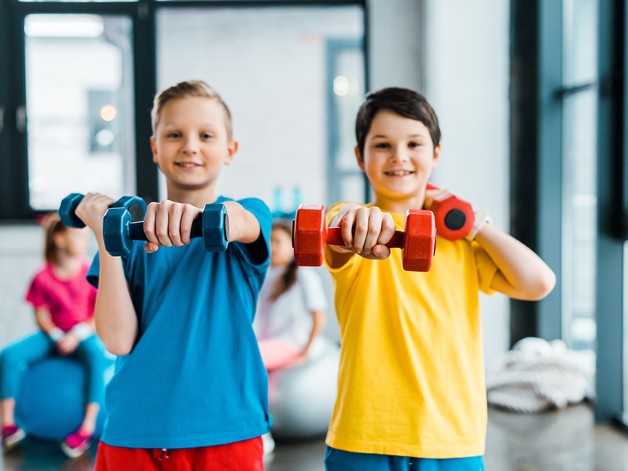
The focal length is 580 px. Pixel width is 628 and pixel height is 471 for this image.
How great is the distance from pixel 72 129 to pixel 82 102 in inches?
7.6

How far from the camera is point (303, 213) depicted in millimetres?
755

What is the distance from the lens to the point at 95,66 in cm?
388

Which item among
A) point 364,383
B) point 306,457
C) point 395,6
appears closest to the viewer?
point 364,383

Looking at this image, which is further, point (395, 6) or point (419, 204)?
point (395, 6)

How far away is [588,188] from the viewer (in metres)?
3.27

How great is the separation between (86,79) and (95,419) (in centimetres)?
244

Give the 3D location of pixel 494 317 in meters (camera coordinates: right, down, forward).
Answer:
(1.00, 0.46, 3.20)

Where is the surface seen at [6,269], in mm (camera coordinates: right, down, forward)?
(-1978, 222, 3722)

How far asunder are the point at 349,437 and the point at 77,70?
11.8 ft

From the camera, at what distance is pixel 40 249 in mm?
3729

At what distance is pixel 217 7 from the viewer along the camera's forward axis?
3813 mm

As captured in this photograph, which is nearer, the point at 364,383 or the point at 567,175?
the point at 364,383

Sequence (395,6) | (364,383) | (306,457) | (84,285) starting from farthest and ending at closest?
1. (395,6)
2. (84,285)
3. (306,457)
4. (364,383)

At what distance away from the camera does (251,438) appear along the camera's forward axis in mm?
1049

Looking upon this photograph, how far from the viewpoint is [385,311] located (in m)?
1.12

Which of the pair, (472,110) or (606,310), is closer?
(606,310)

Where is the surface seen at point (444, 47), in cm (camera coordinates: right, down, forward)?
(71, -102, 314)

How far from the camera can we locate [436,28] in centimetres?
315

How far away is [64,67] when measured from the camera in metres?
3.87

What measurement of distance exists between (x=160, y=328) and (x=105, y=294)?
0.38ft

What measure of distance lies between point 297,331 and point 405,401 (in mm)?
1482

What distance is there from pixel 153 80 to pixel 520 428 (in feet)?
9.81
